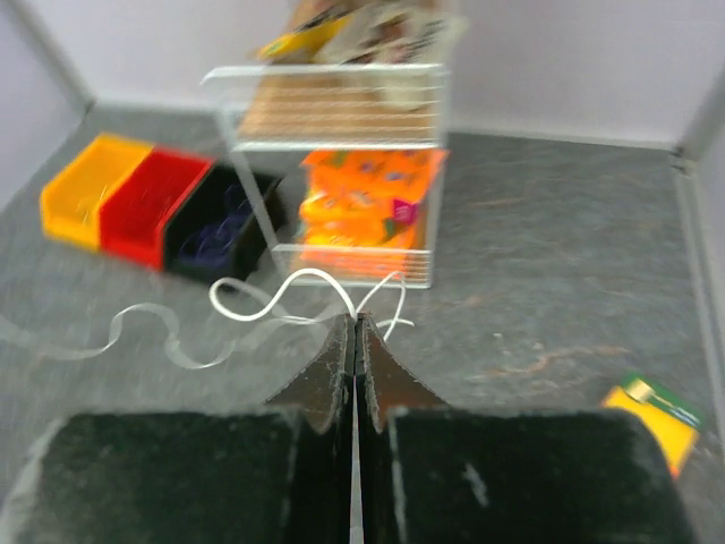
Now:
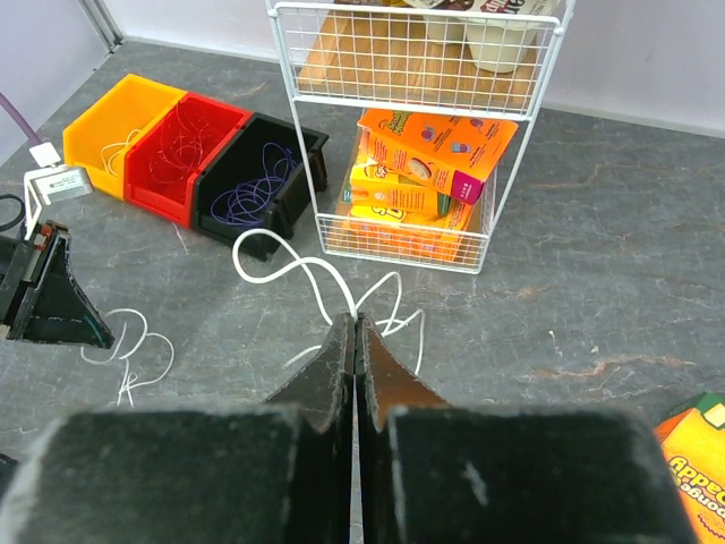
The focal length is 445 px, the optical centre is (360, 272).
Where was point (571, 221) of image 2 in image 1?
[510, 233]
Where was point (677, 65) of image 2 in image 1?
[588, 88]
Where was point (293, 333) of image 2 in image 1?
[262, 359]
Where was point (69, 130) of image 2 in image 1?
[47, 190]
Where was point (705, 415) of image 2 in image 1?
[626, 391]
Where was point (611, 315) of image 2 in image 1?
[550, 314]
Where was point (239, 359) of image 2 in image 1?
[212, 388]
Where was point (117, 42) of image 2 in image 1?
[87, 110]
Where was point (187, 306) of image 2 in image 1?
[162, 343]
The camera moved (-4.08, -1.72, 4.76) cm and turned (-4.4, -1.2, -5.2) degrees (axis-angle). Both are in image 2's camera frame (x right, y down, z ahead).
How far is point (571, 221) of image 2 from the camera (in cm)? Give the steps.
Same point in image 1: (510, 233)
Lens distortion: small
Without the rotation = (510, 233) rotated by (4.4, 1.2, 5.2) degrees = (526, 212)
Disparity in x = 526 - 571 = -45 px
Pixels from centre = 526 - 360 = 166 px
Depth = (focal length × move right - pixels from centre × move ahead) / disparity = (445 × (-4.08) - 166 × 4.76) / (-45) = (-1815.6 - 790.16) / (-45) = -2605.76 / (-45) = 57.9 cm
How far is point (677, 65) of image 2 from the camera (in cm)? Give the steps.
Same point in image 1: (588, 88)
Lens distortion: small
Without the rotation = (588, 88) rotated by (4.4, 1.2, 5.2) degrees = (626, 67)
Disparity in x = 626 - 677 = -51 px
Pixels from centre = 626 - 360 = 266 px
Depth = (focal length × move right - pixels from centre × move ahead) / disparity = (445 × (-4.08) - 266 × 4.76) / (-51) = (-1815.6 - 1266.16) / (-51) = -3081.76 / (-51) = 60.4 cm
